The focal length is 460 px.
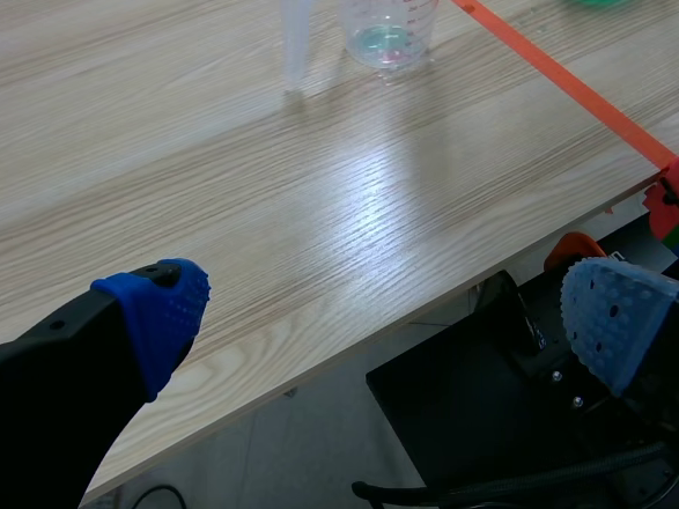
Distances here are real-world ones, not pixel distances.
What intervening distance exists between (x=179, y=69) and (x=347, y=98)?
15.3 cm

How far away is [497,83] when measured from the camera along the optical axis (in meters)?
0.367

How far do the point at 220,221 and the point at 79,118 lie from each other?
0.170 metres

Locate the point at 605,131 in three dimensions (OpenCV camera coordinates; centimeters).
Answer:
(19.9, -9.2, 33.5)

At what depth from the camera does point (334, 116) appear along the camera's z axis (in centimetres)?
35.9

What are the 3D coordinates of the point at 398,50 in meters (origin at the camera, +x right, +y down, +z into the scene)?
(0.048, -0.165, 0.368)

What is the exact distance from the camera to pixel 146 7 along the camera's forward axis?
17.76 inches

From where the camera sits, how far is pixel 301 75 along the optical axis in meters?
0.374

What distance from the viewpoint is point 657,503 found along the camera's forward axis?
389mm

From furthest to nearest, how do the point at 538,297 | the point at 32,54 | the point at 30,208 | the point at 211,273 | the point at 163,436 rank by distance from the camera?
1. the point at 538,297
2. the point at 32,54
3. the point at 30,208
4. the point at 211,273
5. the point at 163,436

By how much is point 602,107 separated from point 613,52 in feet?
0.228

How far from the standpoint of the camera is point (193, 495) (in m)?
0.883

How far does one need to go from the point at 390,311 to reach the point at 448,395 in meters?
0.247

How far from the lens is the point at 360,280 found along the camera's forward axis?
0.935 ft

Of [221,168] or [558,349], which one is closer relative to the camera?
[221,168]

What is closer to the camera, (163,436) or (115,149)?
(163,436)

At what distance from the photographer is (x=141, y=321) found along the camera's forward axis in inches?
3.60

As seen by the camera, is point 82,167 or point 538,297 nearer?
point 82,167

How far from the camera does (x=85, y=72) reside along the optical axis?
0.405 m

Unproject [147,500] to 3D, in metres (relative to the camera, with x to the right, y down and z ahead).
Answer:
(-0.377, 0.483, 0.886)

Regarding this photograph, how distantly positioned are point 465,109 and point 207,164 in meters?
0.202

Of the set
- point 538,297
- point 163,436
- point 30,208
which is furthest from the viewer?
point 538,297

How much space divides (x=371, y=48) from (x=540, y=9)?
0.174 meters
